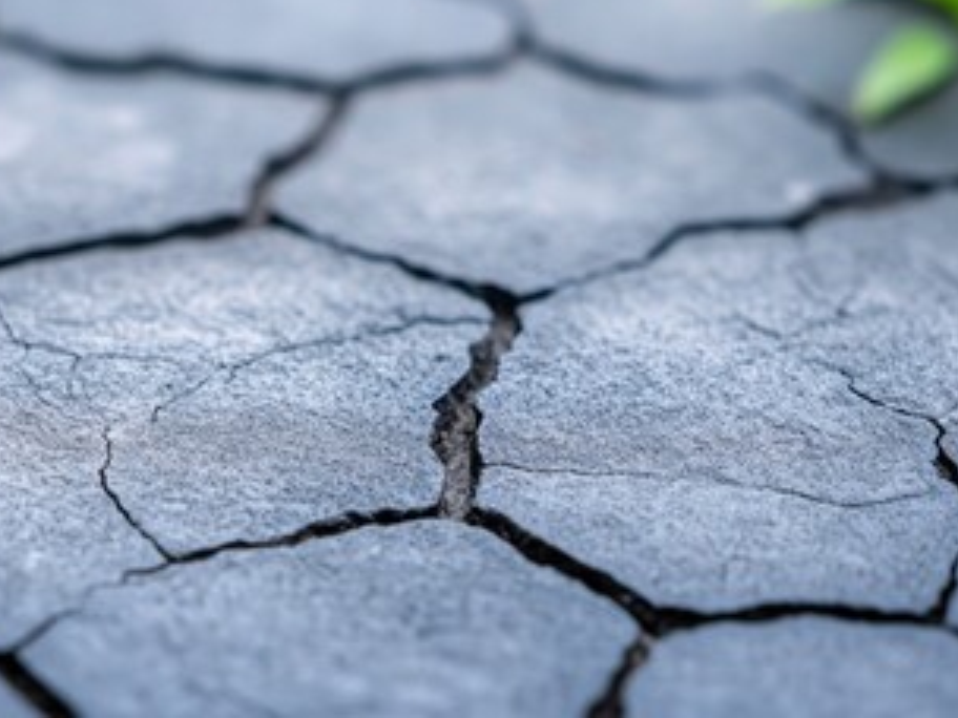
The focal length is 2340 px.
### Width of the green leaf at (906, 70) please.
Somewhere near 1.6 centimeters.

